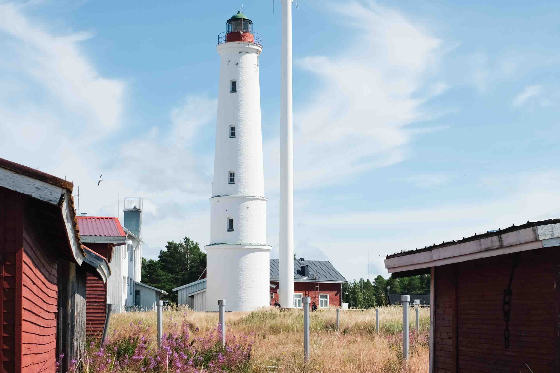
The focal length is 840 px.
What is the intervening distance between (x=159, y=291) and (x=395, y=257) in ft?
155

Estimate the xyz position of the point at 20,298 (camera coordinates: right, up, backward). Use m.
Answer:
(-2.12, -0.92, -6.97)

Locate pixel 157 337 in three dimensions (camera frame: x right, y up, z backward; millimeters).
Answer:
(-2539, -3145, -17564)

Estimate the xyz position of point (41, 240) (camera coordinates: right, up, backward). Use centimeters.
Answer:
(-241, -56, -866)

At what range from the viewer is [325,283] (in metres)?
60.9

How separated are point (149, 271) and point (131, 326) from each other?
171 ft

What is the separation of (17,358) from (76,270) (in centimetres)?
788

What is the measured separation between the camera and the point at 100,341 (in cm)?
1752

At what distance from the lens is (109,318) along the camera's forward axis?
27350 mm

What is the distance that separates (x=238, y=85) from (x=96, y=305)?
2267 cm

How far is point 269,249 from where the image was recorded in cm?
4135

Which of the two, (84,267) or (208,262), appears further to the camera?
(208,262)

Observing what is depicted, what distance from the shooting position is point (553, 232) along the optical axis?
702cm

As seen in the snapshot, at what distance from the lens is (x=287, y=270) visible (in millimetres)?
42819

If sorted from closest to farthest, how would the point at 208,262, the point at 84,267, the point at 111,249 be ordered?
the point at 84,267 < the point at 111,249 < the point at 208,262

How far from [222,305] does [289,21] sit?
2641 centimetres

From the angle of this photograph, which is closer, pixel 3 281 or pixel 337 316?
pixel 3 281

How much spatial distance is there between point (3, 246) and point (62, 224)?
1.32 metres

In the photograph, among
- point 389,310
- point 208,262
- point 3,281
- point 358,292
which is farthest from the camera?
point 358,292

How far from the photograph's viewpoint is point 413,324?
2704cm

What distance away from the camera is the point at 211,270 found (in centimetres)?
4101

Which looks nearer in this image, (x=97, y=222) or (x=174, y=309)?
(x=97, y=222)

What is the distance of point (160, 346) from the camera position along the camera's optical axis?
16.2 metres
